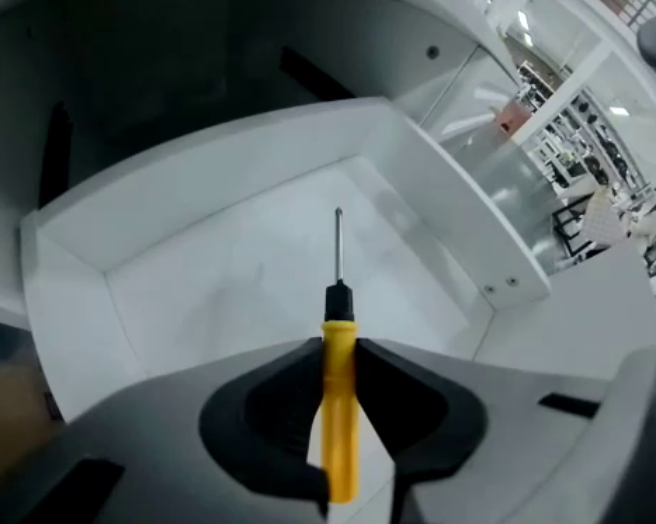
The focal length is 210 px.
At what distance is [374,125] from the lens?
22.2 centimetres

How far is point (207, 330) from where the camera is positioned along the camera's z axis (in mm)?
150

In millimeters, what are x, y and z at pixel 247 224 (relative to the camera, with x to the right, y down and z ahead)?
(-74, -34, 187)

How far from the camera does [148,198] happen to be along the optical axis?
11.4cm

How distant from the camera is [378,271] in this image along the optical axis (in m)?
0.210

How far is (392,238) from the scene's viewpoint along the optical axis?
229 mm

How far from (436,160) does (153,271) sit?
11.52 inches

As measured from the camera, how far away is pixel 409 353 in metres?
0.090

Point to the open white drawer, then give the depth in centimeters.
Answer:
[453,212], 21.5 centimeters

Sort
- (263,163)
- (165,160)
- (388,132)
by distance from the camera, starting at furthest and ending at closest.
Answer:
(388,132) → (263,163) → (165,160)

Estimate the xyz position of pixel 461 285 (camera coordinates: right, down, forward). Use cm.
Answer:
(16.2, 3.3, 23.3)

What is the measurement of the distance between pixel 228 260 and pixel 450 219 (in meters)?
0.238

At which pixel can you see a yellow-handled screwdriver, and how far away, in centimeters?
(337, 416), 10.2 centimeters

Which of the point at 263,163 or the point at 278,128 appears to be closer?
the point at 278,128

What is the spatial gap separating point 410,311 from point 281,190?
182 mm

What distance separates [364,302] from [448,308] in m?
0.105

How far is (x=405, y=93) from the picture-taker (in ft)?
0.642

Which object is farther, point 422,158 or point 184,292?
point 422,158

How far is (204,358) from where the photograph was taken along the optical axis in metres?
0.143
